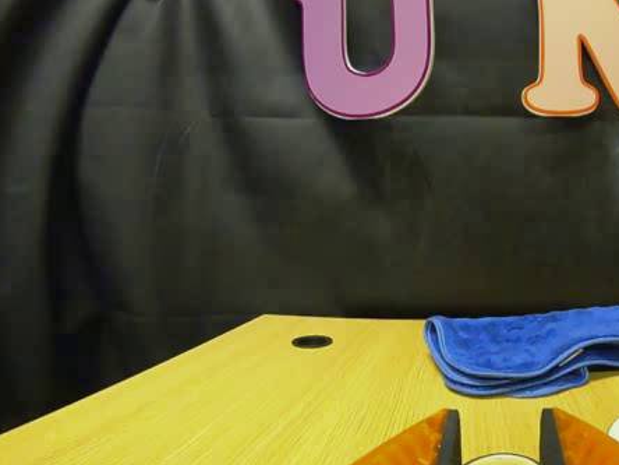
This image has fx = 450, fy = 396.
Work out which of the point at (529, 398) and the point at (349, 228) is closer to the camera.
point at (529, 398)
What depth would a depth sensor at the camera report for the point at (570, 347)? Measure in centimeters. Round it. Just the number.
36
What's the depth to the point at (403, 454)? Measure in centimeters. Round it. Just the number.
12
